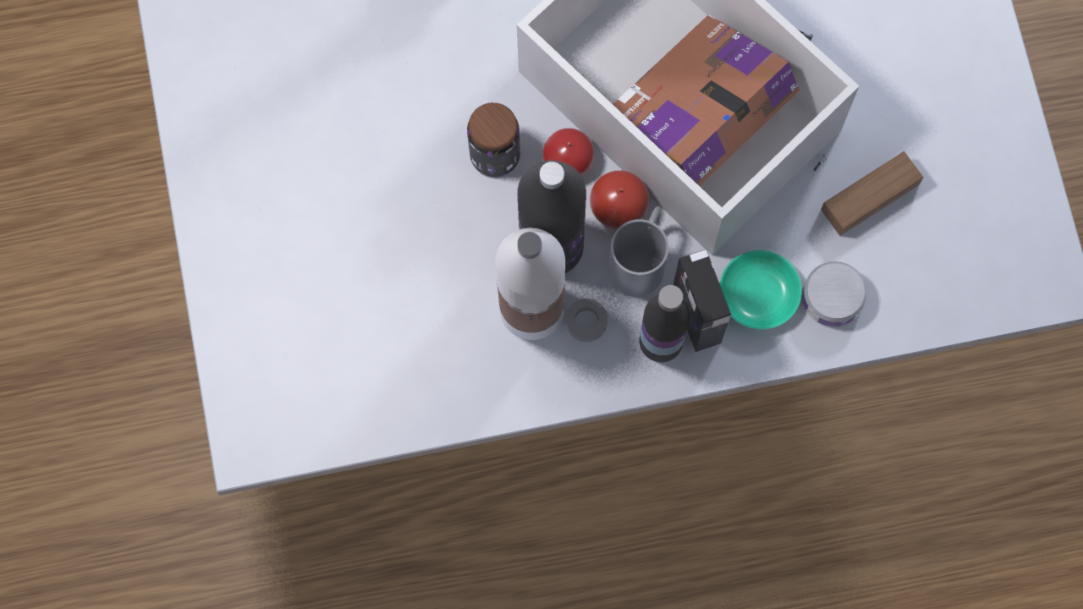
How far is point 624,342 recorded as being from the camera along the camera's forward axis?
275.2 cm

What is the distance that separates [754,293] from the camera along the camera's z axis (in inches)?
108.84

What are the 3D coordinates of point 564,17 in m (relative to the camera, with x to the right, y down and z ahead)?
(0.032, -0.396, 2.790)

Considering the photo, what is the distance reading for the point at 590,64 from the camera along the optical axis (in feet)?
9.360

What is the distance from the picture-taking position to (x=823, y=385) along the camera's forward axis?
342.7 centimetres

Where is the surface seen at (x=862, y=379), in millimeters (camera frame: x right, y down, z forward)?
(544, 127, 3429)

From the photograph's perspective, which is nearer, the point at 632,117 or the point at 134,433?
the point at 632,117

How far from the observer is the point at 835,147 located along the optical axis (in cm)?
282.2

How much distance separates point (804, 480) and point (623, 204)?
853 millimetres

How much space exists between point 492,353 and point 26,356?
1.071 meters

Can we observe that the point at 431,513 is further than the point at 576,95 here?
Yes

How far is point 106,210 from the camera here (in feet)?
11.528

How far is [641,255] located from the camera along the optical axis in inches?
109.42

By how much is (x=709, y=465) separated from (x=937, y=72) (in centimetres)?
85.3

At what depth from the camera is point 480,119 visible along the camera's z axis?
2.709 meters

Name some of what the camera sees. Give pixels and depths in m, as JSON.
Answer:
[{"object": "bottle", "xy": [530, 282], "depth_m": 2.512}, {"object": "jar", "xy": [493, 139], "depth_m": 2.701}]

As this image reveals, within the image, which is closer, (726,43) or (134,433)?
(726,43)

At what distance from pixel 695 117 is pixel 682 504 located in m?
0.883
